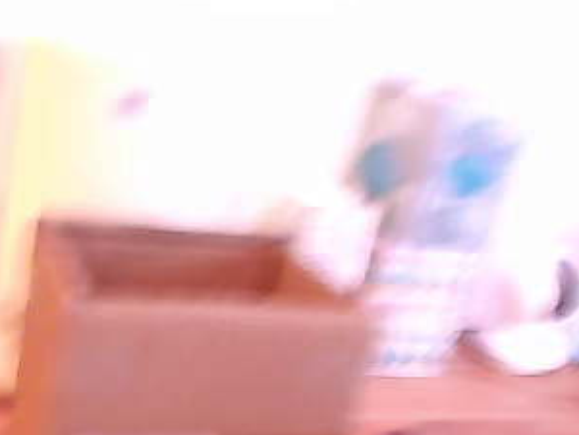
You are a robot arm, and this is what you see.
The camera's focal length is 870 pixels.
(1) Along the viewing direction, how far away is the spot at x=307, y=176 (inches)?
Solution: 32.3
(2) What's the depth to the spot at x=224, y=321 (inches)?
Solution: 15.3
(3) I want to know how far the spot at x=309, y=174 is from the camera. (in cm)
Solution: 83.1
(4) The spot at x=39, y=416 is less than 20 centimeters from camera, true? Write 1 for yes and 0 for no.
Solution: 0
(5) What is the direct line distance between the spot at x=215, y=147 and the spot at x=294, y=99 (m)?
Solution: 0.084
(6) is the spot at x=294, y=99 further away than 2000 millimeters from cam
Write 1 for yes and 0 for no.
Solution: 0
